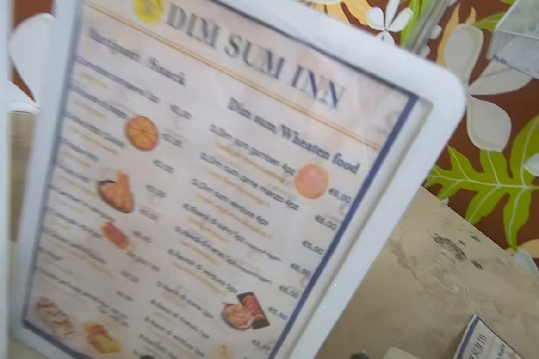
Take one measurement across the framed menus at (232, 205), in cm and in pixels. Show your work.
True size ≈ 16.2 cm
Edge pixels: (48, 94), (359, 281)
Apparent size = √((359 - 48)² + (281 - 94)²) = 363 px
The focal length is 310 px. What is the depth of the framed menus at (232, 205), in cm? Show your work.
Depth = focal length × true size / apparent size = 310 × 16.2 / 363 = 13.8 cm
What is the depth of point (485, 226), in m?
0.660
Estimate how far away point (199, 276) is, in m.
0.157
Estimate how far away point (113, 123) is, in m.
0.144
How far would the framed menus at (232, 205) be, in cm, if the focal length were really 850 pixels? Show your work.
Depth = focal length × true size / apparent size = 850 × 16.2 / 363 = 37.9 cm
